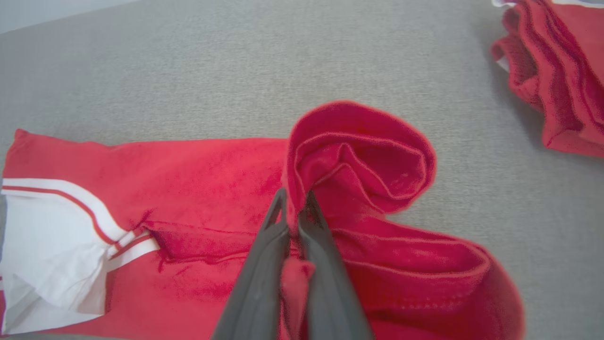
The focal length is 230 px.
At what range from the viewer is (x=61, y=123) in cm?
22.7

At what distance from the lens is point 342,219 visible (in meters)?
0.151

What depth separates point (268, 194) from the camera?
16.8 cm

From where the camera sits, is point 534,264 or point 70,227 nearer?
point 534,264

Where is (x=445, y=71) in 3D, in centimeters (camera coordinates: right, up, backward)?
(12.8, 10.3, -20.3)

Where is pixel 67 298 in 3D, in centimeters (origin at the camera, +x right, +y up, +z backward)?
(-15.6, -7.5, -14.6)

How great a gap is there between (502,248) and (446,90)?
132mm

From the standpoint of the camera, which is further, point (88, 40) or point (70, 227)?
point (88, 40)

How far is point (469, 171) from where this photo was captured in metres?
0.172

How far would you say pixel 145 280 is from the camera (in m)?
0.161

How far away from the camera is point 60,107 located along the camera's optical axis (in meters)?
0.236

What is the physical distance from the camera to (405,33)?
0.224 metres

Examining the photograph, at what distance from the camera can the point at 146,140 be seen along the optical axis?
0.676ft

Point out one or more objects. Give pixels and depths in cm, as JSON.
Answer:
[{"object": "shirt", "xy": [198, 175], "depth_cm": 17.5}]

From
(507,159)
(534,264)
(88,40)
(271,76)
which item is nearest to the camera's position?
(534,264)

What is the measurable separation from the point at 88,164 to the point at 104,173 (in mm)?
19

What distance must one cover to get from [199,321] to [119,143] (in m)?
0.172

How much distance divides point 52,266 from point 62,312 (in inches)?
1.33
